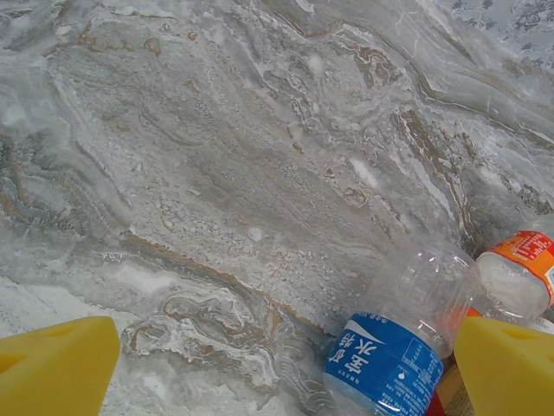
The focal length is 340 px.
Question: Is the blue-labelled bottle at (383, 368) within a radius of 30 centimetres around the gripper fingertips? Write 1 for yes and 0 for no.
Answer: 1

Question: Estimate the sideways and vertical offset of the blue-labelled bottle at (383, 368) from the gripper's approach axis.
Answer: 5.6 centimetres to the right, then 9.4 centimetres down

